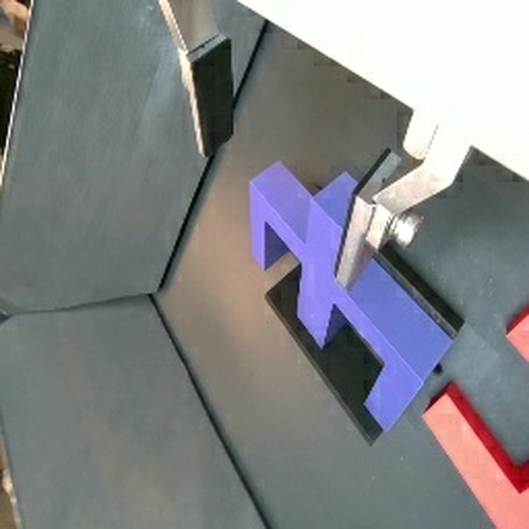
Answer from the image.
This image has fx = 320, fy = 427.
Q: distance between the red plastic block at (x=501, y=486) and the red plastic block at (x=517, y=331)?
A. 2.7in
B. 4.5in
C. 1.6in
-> A
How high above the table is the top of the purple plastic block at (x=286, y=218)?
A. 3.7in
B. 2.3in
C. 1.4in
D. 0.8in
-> A
